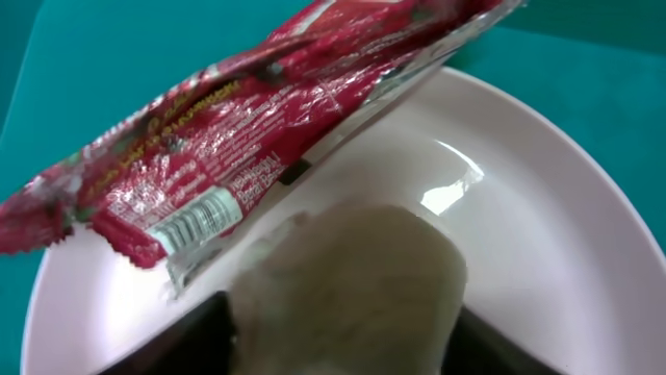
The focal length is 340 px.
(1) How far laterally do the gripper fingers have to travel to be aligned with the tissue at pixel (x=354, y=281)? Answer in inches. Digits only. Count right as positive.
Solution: +0.3
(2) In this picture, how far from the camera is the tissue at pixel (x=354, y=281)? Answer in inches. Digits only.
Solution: 3.8
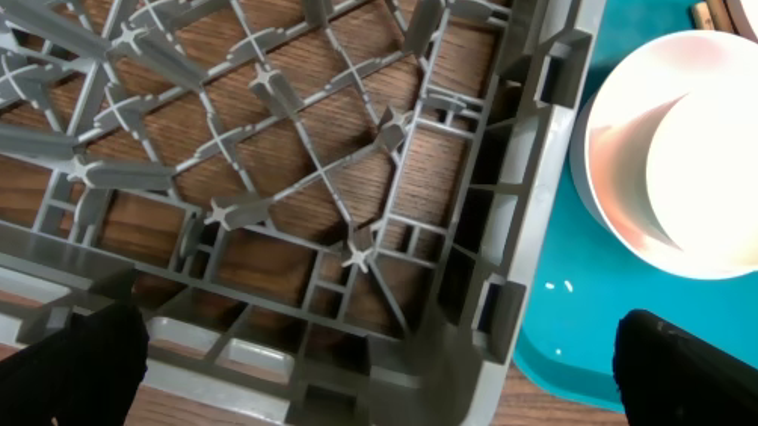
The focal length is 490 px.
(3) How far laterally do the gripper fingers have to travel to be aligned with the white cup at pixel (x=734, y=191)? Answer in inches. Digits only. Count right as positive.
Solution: +5.6
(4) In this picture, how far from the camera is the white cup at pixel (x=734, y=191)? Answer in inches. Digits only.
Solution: 7.6
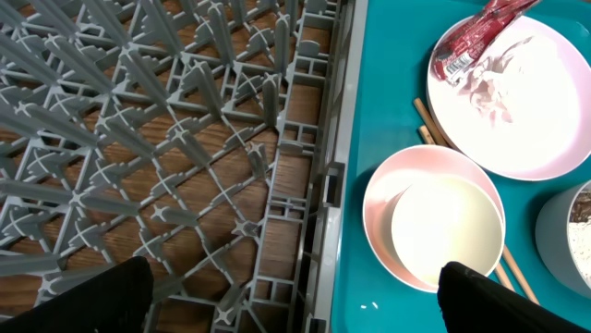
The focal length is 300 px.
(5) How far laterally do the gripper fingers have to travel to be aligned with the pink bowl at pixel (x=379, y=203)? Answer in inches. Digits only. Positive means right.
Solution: +2.7
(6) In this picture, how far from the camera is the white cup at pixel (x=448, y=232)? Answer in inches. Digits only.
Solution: 8.0
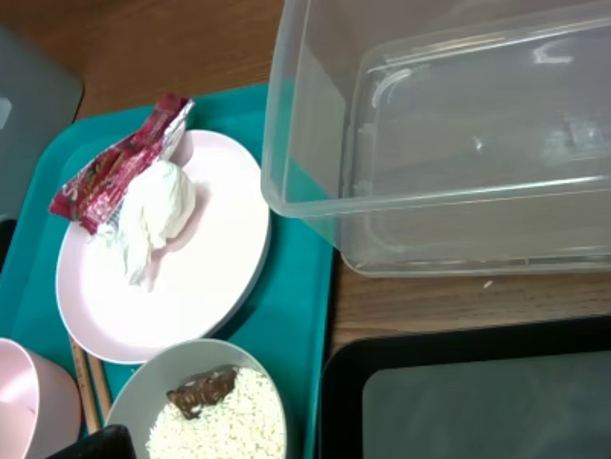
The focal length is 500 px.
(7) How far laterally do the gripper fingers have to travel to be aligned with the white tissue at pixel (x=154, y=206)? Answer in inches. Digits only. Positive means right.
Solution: -6.1
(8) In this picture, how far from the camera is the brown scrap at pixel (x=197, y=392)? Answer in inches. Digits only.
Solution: 11.7
